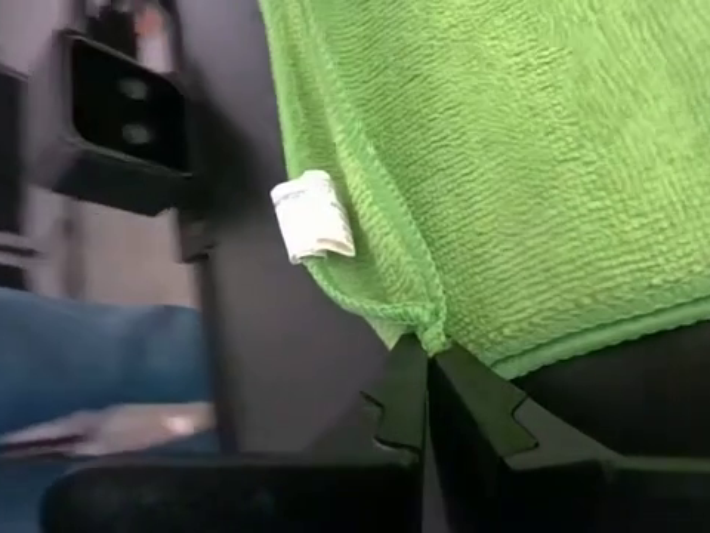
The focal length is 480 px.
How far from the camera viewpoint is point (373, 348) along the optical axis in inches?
5.04

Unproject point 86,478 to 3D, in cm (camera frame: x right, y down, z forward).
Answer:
(-1.9, 1.5, 3.6)

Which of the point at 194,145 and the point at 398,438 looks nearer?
the point at 398,438

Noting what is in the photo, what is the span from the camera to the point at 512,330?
4.09 inches

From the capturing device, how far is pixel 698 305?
3.43 inches

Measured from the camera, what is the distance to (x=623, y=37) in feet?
0.334

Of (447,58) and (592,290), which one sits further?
(447,58)

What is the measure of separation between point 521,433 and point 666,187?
0.211ft

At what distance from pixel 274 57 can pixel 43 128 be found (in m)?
0.076

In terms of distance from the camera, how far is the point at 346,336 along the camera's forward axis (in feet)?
0.439

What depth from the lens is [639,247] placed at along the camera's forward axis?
9.3 centimetres

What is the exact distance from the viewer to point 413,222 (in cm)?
12.0

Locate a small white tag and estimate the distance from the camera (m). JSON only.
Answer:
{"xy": [311, 216], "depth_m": 0.121}

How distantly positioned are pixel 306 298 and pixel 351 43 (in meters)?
0.077

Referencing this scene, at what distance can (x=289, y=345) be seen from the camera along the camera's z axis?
14.5cm

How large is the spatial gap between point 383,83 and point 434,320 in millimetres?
70

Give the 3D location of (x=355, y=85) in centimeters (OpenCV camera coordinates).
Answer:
(0.0, -5.2, 13.9)

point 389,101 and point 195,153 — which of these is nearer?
point 389,101
